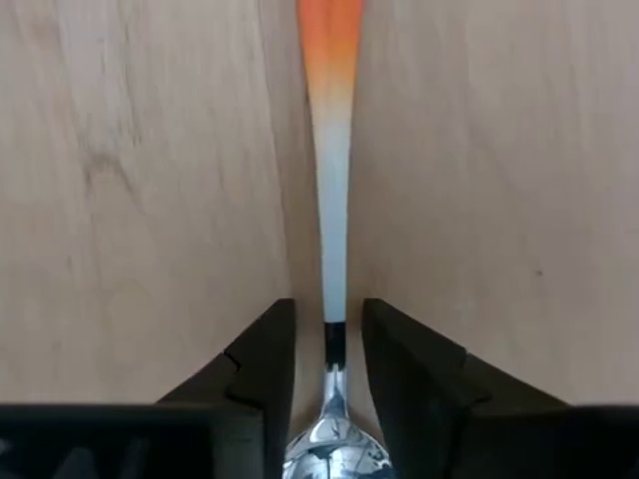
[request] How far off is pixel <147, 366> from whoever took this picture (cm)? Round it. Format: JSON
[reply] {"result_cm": 10}
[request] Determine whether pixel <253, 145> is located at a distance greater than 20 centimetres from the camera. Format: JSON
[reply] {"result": false}
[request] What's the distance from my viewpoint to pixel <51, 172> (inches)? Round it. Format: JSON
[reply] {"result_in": 4}
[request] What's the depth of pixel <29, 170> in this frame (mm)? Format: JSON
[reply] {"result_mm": 95}
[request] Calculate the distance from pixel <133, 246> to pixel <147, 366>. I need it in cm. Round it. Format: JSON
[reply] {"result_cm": 3}
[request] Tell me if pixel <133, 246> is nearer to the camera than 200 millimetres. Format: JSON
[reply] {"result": true}
